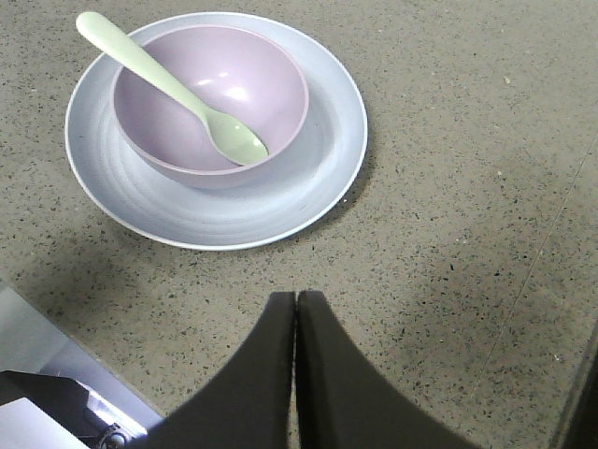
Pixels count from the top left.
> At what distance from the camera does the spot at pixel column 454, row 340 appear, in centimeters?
Roughly 30.1cm.
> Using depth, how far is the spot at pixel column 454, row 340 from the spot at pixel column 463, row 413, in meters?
Approximately 0.043m.
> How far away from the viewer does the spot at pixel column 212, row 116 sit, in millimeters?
That's 329mm.
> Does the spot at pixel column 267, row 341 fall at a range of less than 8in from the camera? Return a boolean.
True
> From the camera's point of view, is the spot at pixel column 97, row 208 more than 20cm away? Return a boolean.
True
